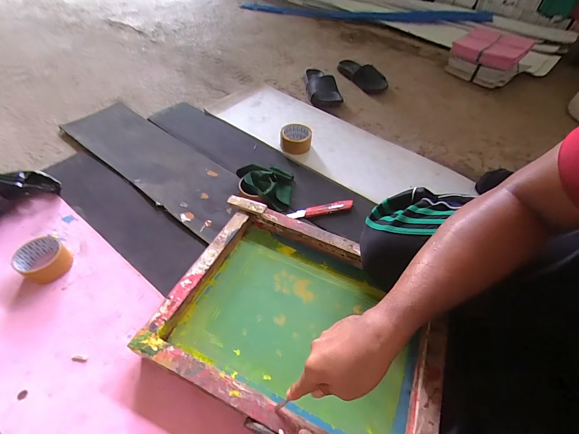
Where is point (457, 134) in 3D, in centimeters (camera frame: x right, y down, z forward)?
(56.1, -27.5, 98.3)

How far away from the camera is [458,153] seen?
3.026 feet

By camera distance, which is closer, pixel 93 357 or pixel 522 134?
pixel 93 357

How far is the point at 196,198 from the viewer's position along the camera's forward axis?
0.726 meters

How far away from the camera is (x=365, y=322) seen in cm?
35.4

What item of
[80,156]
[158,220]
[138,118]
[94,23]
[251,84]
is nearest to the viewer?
[158,220]

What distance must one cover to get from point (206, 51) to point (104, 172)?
2.596 feet

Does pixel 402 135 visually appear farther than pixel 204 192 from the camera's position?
Yes

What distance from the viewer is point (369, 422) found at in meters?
0.443

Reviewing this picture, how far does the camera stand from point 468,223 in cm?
34.2

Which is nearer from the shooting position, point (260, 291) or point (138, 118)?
point (260, 291)

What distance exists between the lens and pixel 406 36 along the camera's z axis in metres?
1.503

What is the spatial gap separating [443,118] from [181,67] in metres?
1.015

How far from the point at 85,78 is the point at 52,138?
0.338 metres

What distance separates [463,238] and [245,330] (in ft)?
1.232

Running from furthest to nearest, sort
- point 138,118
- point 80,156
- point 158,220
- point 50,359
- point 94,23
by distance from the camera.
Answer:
point 94,23 > point 138,118 > point 80,156 > point 158,220 > point 50,359

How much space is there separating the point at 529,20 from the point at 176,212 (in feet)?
6.370

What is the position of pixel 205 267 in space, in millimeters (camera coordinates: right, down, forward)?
(-158, 96, 555)

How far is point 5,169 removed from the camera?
769 millimetres

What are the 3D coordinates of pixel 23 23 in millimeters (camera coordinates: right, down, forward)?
(-1288, -937, 1423)

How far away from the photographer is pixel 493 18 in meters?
1.552

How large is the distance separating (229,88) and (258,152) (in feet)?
1.324

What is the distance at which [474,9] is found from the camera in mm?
1622
